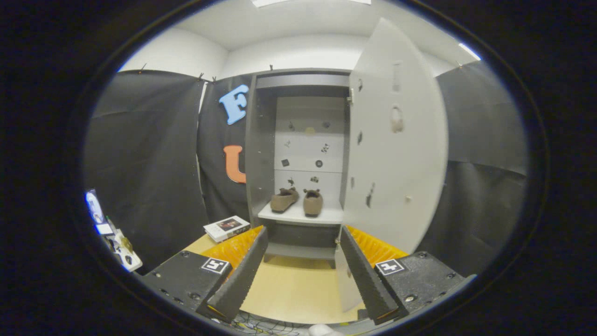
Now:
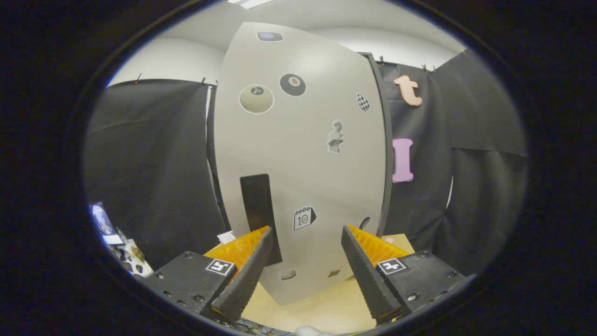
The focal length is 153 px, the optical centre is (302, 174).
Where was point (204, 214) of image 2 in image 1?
[189, 206]
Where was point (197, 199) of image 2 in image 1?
[183, 190]
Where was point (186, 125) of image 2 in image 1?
[179, 118]
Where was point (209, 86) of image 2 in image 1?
[205, 81]
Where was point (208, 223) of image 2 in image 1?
[192, 214]
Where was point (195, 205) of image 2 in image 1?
[181, 196]
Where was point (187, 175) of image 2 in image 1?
[176, 167]
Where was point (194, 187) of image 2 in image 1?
[181, 179]
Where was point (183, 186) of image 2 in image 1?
[171, 178]
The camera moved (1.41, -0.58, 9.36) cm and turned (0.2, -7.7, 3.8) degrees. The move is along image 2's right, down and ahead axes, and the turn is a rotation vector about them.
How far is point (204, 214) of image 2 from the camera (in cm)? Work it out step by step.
Match in image 1: (189, 206)
Lens distortion: too large to triangulate
Depth by eye ≈ 101.5 cm
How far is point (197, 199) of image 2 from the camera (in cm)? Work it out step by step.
Match in image 1: (183, 190)
Lens distortion: too large to triangulate
Depth by eye ≈ 97.6 cm
